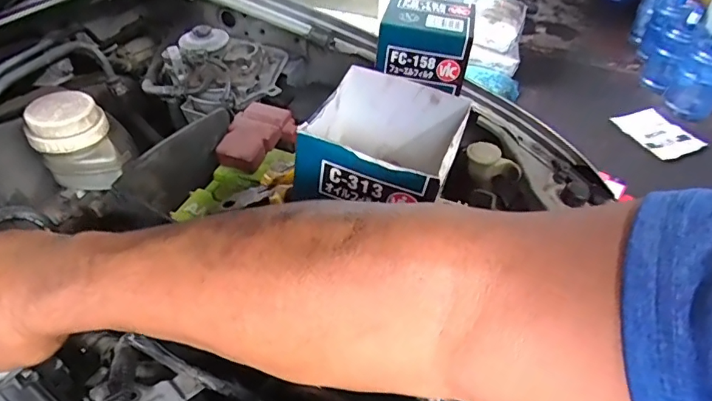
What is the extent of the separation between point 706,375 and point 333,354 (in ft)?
0.472

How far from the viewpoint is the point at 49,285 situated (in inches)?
10.48

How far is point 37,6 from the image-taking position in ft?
1.989

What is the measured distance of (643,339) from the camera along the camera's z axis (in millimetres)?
172

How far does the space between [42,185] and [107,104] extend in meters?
0.157

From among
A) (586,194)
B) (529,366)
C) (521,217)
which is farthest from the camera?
(586,194)

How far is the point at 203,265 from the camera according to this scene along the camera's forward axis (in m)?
0.246

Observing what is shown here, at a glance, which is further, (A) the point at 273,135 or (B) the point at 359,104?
(A) the point at 273,135

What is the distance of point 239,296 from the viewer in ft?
0.759

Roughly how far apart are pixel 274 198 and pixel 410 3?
271 mm

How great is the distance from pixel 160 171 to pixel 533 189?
447 mm

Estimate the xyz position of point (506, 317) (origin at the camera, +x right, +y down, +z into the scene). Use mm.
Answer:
(60, 47, 195)

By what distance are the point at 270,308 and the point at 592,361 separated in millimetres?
135

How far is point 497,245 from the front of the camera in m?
0.206

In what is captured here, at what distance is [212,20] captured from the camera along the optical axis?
2.501 ft

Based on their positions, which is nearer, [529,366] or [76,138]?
[529,366]

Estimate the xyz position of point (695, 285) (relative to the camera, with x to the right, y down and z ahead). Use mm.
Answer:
(121, 31, 174)

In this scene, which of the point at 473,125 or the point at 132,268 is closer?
the point at 132,268

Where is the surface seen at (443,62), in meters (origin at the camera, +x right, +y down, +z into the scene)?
(0.095, -0.150, 0.526)

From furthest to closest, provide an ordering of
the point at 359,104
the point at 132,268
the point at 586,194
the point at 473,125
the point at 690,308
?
1. the point at 473,125
2. the point at 586,194
3. the point at 359,104
4. the point at 132,268
5. the point at 690,308

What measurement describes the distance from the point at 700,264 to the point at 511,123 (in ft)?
1.692

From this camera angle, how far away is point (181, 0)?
737 mm

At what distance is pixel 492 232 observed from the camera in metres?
0.213
